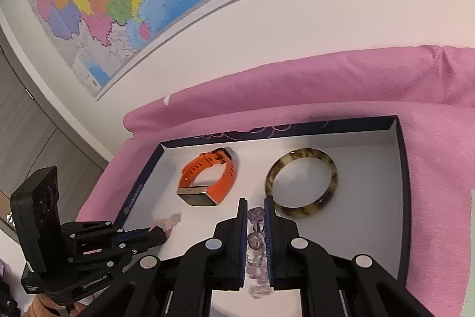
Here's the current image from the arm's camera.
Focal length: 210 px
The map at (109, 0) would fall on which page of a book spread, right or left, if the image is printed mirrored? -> right
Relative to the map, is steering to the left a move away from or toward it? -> toward
